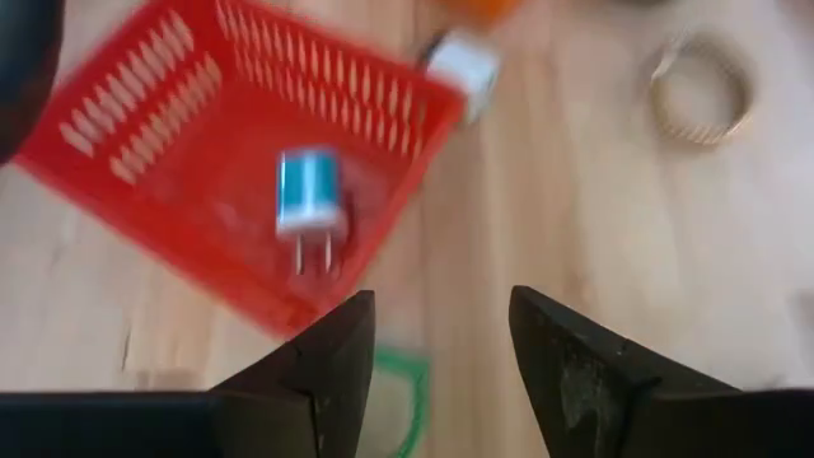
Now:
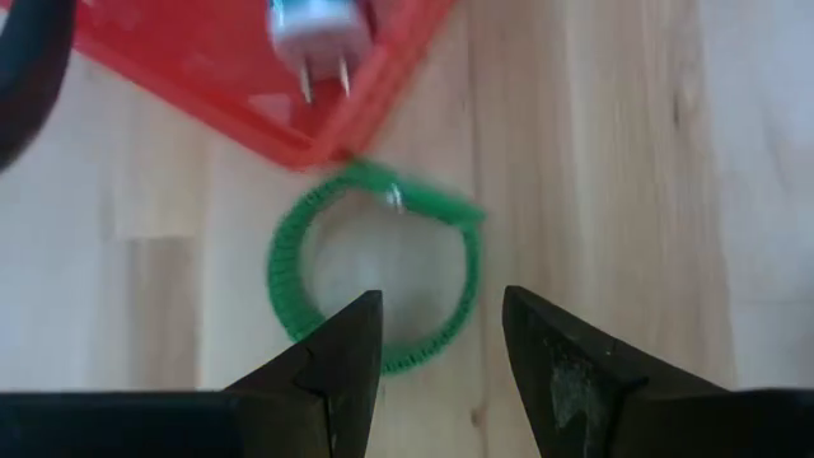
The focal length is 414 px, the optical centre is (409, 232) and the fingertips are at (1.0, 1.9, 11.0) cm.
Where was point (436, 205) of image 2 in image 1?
[394, 357]
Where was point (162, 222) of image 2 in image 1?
[169, 358]
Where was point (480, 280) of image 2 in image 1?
[424, 417]
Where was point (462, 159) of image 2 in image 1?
[414, 318]
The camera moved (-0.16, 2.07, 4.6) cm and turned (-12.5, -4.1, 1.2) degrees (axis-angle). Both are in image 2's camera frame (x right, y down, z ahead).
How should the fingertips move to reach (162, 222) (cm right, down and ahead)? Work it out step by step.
Match in image 1: (169, 358)
Lens distortion: small
With the camera's turn undone = (169, 358) rotated by (12.5, 4.1, -1.2) degrees = (217, 266)
Shift in x = 217 − 162 = 55 px
Pixels from centre = 217 − 409 = -192 px
Depth = (focal length × move right − pixels from centre × move ahead) / shift = (414 × (-0.16) − (-192) × 4.6) / 55 = (-66.24 − (-883.2)) / 55 = 816.96 / 55 = 14.9 cm
Right of the camera = (x − centre x) × depth / focal length = (162 − 409) × 14.9 / 414 = -8.9 cm
Down from the camera = (y − centre y) × depth / focal length = (222 − 232) × 14.9 / 414 = -0.4 cm
Offset = (right, down, depth) − fingertips = (-8.9, -0.4, 14.9) − (1.0, 1.9, 11.0) = (-9.9, -2.3, 3.9) cm
Between the fingers? no
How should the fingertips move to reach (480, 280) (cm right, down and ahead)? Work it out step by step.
Match in image 1: (424, 417)
Lens distortion: small, but there's too little parallax to triangulate reliably
Estimated depth ≈ 13.5 cm
Right of the camera = (x − centre x) × depth / focal length = (480 − 409) × 13.5 / 414 = 2.3 cm
Down from the camera = (y − centre y) × depth / focal length = (280 − 232) × 13.5 / 414 = 1.6 cm
Offset = (right, down, depth) − fingertips = (2.3, 1.6, 13.5) − (1.0, 1.9, 11.0) = (1.3, -0.3, 2.5) cm
Between the fingers? no
